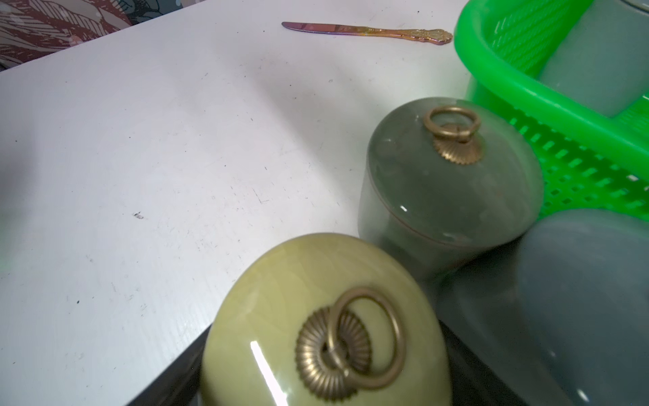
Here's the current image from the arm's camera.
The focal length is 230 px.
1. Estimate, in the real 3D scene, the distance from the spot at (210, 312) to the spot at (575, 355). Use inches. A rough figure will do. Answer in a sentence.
The Euclidean distance from the spot at (210, 312) to the spot at (575, 355) measures 7 inches.
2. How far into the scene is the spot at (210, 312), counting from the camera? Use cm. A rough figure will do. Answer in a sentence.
From where the picture was taken, the spot at (210, 312) is about 16 centimetres away.
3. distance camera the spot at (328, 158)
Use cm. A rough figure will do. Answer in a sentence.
The depth of the spot at (328, 158) is 22 centimetres.
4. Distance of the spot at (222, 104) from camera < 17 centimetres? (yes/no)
no
